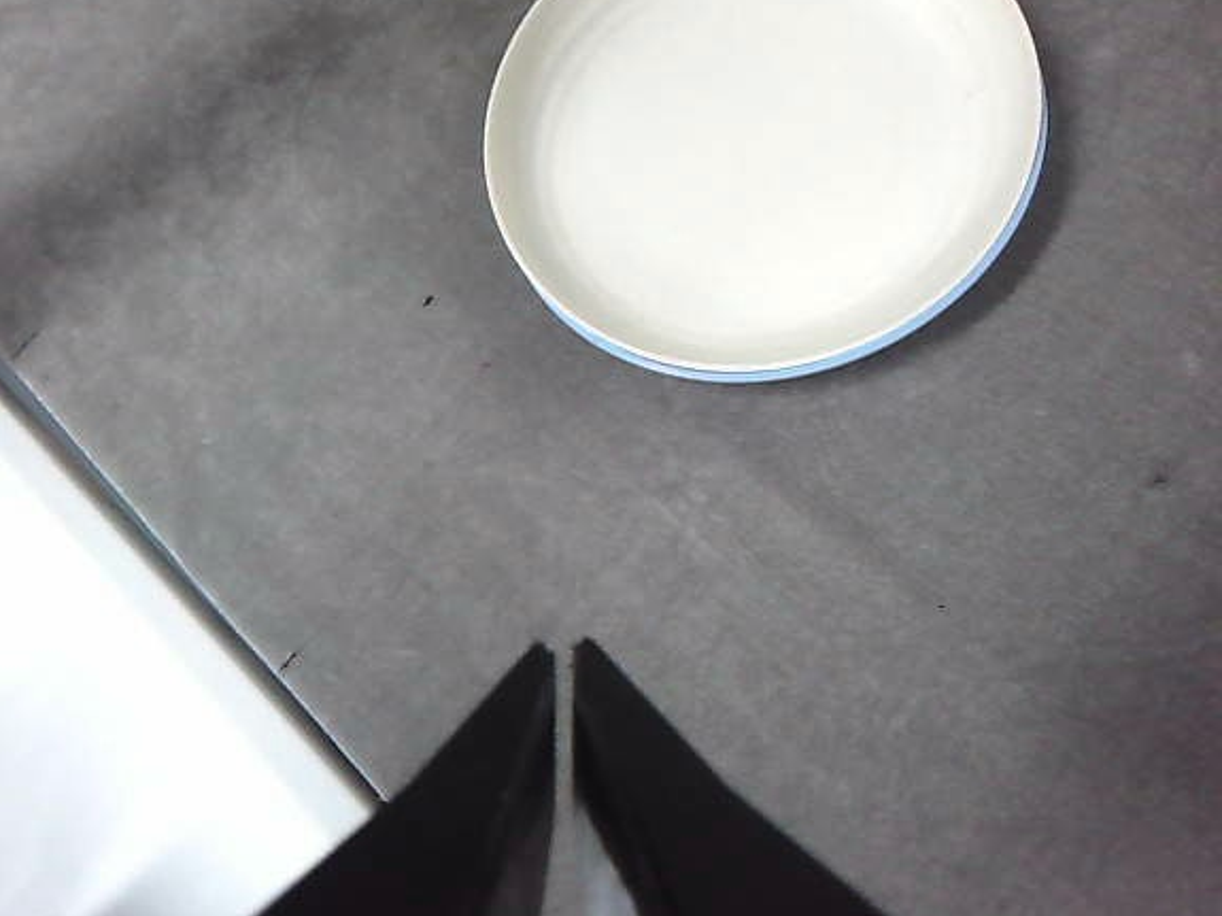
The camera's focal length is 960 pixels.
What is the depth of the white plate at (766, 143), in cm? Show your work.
Physical size ≈ 20.3 cm
Opposite edges: (485, 158), (1040, 158)
Apparent size = 1040 - 485 = 555 px
Depth = focal length · physical size / apparent size = 960 · 20.3 / 555 = 35.1 cm
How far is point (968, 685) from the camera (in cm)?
30.5
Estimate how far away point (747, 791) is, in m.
0.314
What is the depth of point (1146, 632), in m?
0.296
